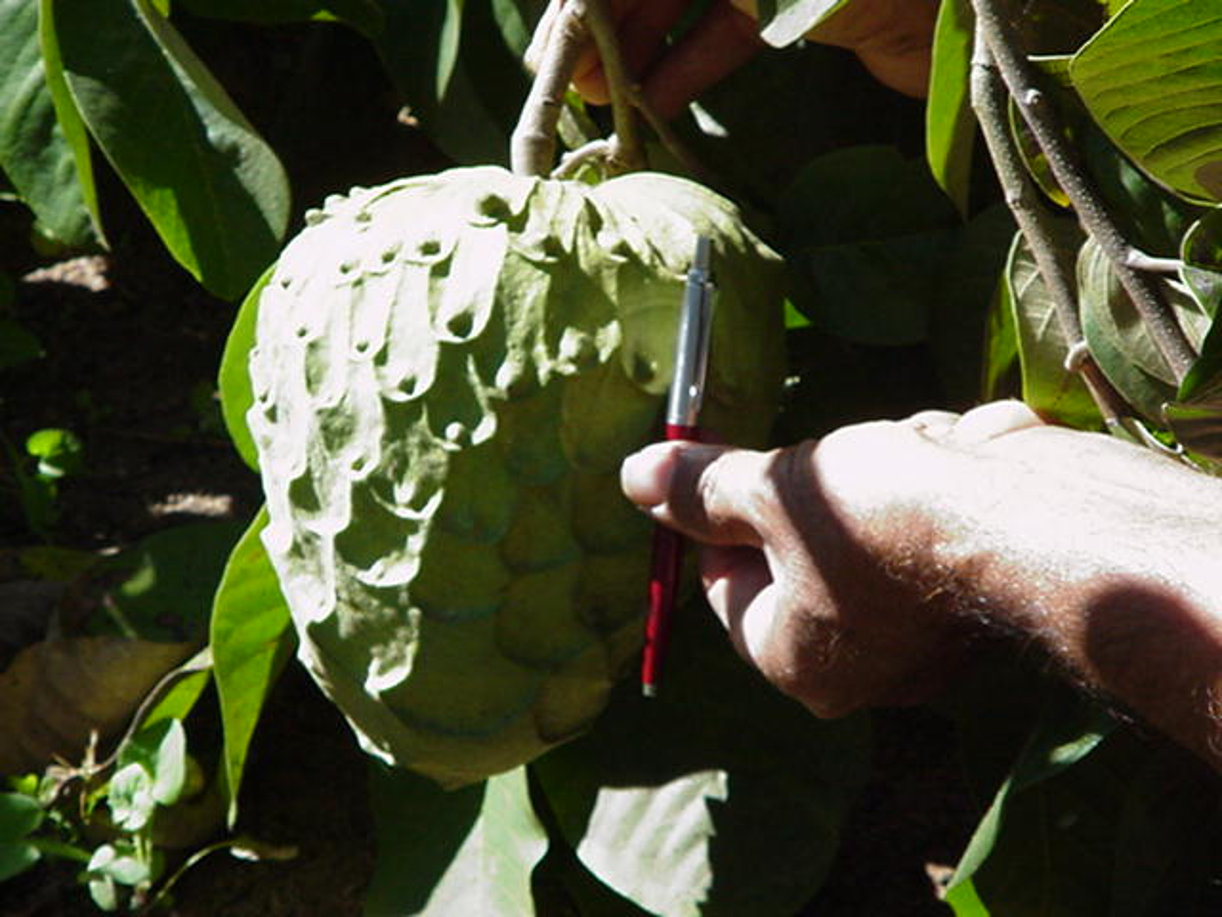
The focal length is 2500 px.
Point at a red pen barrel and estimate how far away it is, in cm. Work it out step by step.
Position in the image: (663, 587)
Edge pixels: (650, 696), (682, 425)
Size in pixels = sqrt((682 - 650)^2 + (696 - 425)^2) = 273 px
Physical size ≈ 7.7 cm
Depth = focal length * physical size / size in pixels = 2500 * 7.7 / 273 = 70.5 cm
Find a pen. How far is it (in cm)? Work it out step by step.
Position in the image: (680, 430)
Edge pixels: (650, 694), (707, 239)
Size in pixels = sqrt((707 - 650)^2 + (694 - 239)^2) = 459 px
Physical size ≈ 12.6 cm
Depth = focal length * physical size / size in pixels = 2500 * 12.6 / 459 = 68.6 cm
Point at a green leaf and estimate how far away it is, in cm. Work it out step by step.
Position in the image: (245, 646)
Edge pixels: (230, 822), (264, 509)
Size in pixels = sqrt((264 - 230)^2 + (822 - 509)^2) = 315 px
Physical size ≈ 10.6 cm
Depth = focal length * physical size / size in pixels = 2500 * 10.6 / 315 = 84.1 cm
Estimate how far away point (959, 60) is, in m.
0.737
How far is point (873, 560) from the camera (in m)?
0.655
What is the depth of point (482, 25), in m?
0.908
